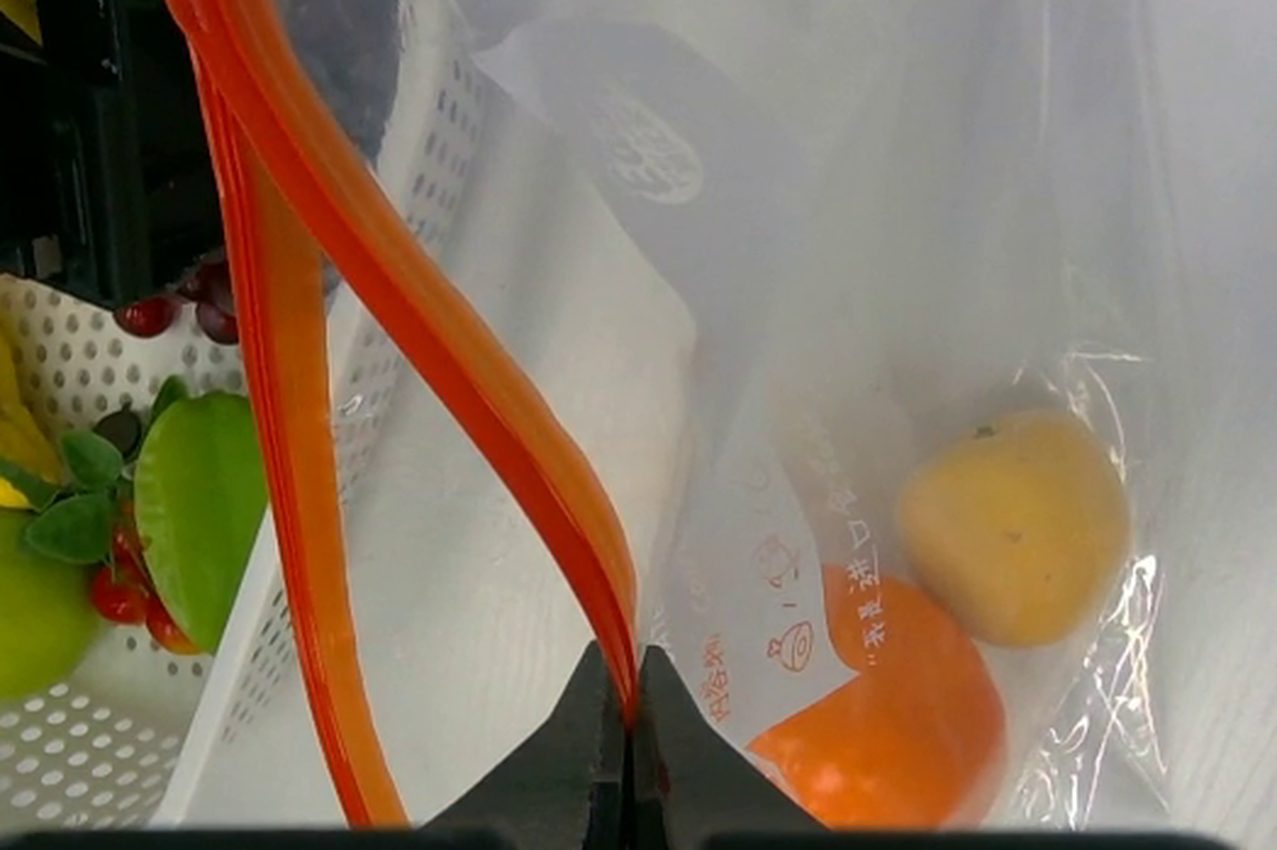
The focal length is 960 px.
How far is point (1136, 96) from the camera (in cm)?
26.3
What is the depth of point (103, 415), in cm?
37.4
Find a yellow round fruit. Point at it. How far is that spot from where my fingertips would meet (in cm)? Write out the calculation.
Where the fingertips would meet: pixel (627, 663), depth ~ 14.9 cm
Yellow round fruit: pixel (1015, 527), depth ~ 25.7 cm
Forward = object depth - fingertip depth = 25.7 - 14.9 = 10.8 cm
Right of the fingertips ~ 10.3 cm
Down from the fingertips ~ -2.3 cm
Distance = sqrt(forward**2 + right**2 + down**2) = sqrt(10.8**2 + 10.3**2 + (-2.3)**2) = 15.1 cm
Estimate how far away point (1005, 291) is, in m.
0.283
